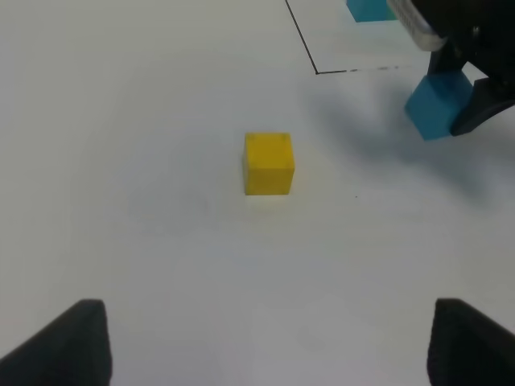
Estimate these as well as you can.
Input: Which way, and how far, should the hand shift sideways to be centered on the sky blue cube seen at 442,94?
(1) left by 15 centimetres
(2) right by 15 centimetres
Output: (2)
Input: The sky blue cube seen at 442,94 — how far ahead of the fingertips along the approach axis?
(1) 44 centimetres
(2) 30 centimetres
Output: (2)
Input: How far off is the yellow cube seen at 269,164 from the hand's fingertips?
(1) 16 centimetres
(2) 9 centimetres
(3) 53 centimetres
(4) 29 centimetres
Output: (4)
